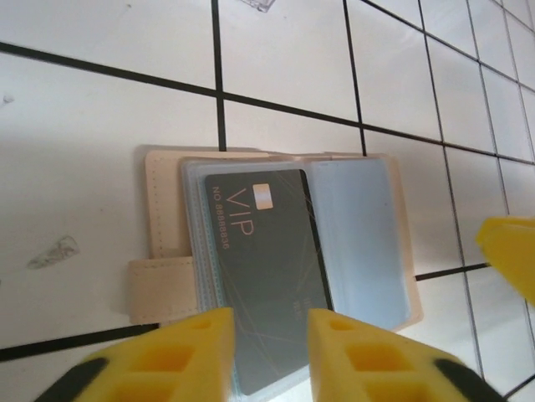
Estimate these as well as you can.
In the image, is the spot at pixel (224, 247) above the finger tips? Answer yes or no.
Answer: Yes.
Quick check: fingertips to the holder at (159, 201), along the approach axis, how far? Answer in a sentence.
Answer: In the gripper's forward direction, the gap from the tips to the holder at (159, 201) measures 1.9 inches.
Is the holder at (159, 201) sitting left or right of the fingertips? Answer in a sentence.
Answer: With respect to the fingers, the holder at (159, 201) is located on the left.
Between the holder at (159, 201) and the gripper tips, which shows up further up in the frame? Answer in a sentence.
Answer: In the frame, the holder at (159, 201) appears further up.
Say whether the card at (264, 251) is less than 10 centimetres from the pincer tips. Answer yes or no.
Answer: yes
